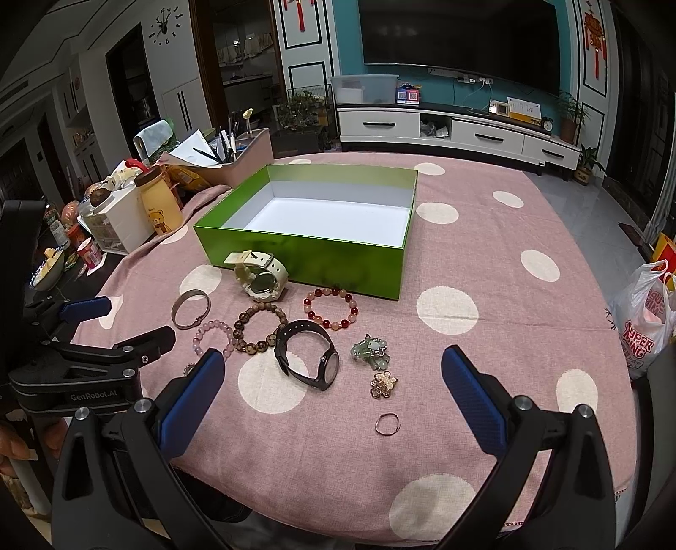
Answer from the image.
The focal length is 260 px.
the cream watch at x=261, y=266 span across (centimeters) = 6.5
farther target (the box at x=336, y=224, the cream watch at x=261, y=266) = box
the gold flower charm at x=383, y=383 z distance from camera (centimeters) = 20.7
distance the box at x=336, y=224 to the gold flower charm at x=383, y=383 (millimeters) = 261
